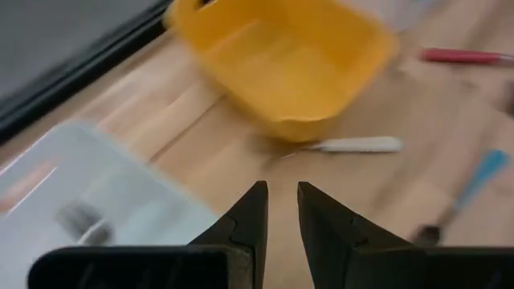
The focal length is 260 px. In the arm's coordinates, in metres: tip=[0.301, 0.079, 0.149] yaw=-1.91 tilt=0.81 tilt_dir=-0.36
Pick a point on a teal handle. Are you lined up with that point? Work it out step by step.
Teal handle: at (495, 160)
Going straight down, the gripper lands at: (266, 238)
Gap right in the image ~ 0.250 m
Gap up in the image ~ 0.081 m
Image right, in the arm's axes = (cos(yaw), sin(yaw)) = (cos(-1.91), sin(-1.91)) = (-0.333, -0.943)
Image up, in the arm's axes = (-sin(yaw), cos(yaw)) = (0.943, -0.333)
Move = gap right * image right + gap up * image up = 0.250 * (-0.333, -0.943) + 0.081 * (0.943, -0.333) = (-0.007, -0.263) m
Goal = tip + move = (0.301, 0.079) + (-0.007, -0.263) = (0.294, -0.184) m
Distance to move = sqrt((-0.007)**2 + (-0.263)**2) = 0.263 m
Lined up (within 0.02 m)? 0.263 >= 0.02, so no
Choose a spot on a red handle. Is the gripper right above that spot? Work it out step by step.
Red handle: at (432, 54)
Going straight down, the gripper lands at: (266, 238)
Gap right in the image ~ 0.217 m
Gap up in the image ~ 0.226 m
Image right, in the arm's axes = (cos(yaw), sin(yaw)) = (cos(-1.91), sin(-1.91)) = (-0.333, -0.943)
Image up, in the arm's axes = (-sin(yaw), cos(yaw)) = (0.943, -0.333)
Move = gap right * image right + gap up * image up = 0.217 * (-0.333, -0.943) + 0.226 * (0.943, -0.333) = (0.141, -0.280) m
Goal = tip + move = (0.301, 0.079) + (0.141, -0.280) = (0.442, -0.201) m
Distance to move = sqrt(0.141**2 + (-0.280)**2) = 0.313 m
Lined up (within 0.02 m)? 0.313 >= 0.02, so no
